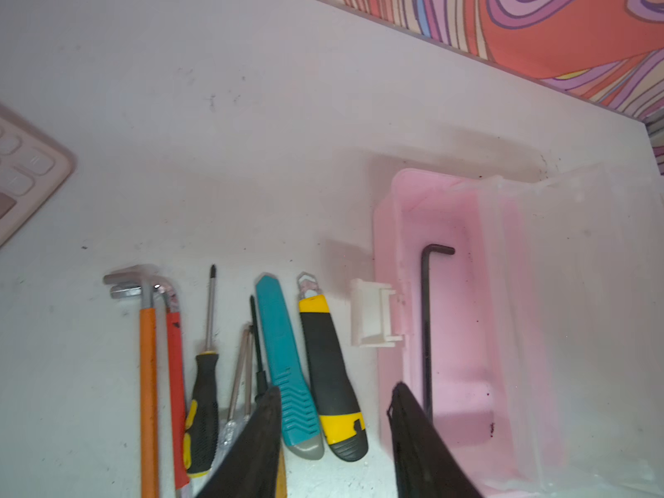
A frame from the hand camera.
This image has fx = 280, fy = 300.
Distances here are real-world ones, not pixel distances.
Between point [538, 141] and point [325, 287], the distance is 44 cm.
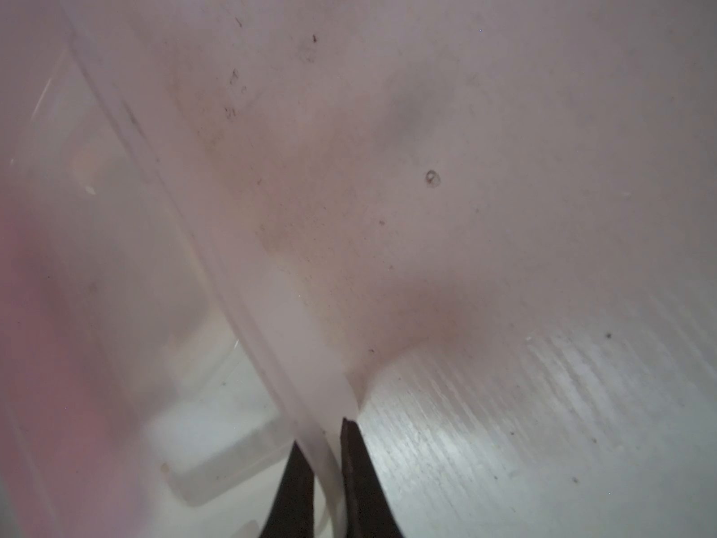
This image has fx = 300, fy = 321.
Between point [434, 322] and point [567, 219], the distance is 5 cm.
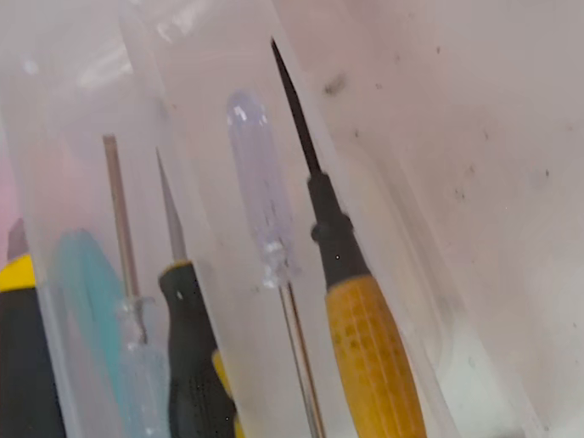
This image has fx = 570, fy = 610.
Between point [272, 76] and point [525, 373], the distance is 18 cm.
